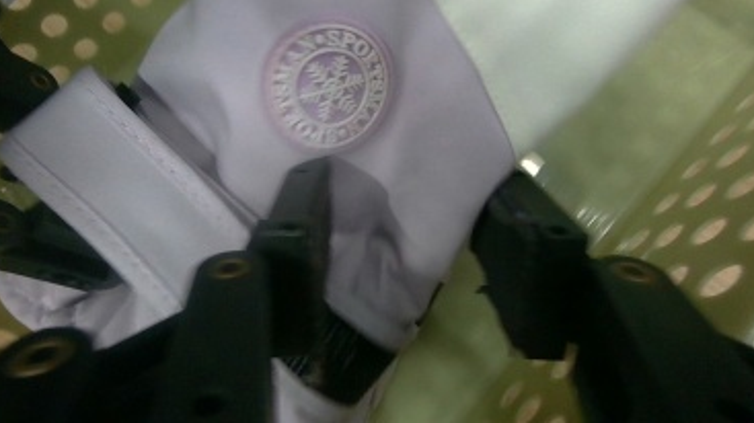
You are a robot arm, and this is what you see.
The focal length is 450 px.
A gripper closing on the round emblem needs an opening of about 2.5 cm.
